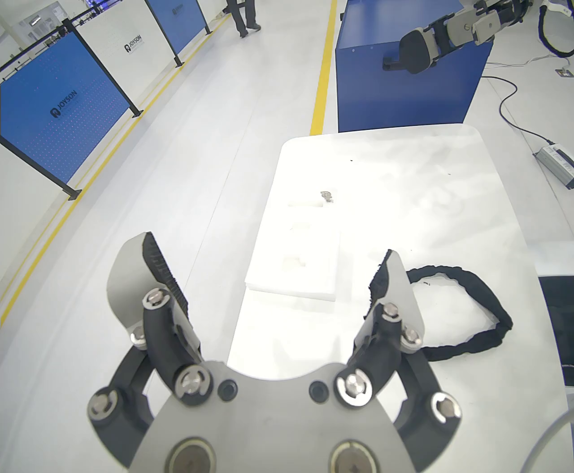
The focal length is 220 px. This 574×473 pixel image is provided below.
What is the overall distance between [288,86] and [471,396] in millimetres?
2682

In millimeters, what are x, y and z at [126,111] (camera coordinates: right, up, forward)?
(-2023, 1749, 2795)

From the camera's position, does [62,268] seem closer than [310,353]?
No

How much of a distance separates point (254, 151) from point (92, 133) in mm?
2152

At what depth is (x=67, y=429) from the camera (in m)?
0.964

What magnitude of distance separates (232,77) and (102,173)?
198.5cm

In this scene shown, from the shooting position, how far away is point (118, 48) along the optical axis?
254.5 centimetres

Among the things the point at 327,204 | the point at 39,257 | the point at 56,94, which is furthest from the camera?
the point at 56,94

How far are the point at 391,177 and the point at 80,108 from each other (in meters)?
3.294

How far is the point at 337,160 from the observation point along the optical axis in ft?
2.177

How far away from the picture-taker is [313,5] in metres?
3.518

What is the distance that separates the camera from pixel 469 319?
369mm

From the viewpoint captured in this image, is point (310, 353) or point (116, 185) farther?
point (116, 185)

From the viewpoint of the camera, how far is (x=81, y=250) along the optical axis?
67.19 inches

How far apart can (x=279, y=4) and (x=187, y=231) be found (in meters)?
5.412

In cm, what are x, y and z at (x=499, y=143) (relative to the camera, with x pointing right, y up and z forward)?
(142.1, 61.0, 124.2)

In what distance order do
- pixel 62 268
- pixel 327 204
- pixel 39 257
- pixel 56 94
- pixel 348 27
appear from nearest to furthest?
pixel 327 204, pixel 348 27, pixel 62 268, pixel 39 257, pixel 56 94

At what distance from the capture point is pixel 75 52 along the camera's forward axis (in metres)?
2.084

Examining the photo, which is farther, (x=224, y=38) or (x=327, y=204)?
(x=224, y=38)

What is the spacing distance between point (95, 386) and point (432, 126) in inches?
74.06

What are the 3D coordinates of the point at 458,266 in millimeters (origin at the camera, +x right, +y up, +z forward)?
(354, -52, 398)

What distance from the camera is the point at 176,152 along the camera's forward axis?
6.934 ft

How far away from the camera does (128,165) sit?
2.256 meters
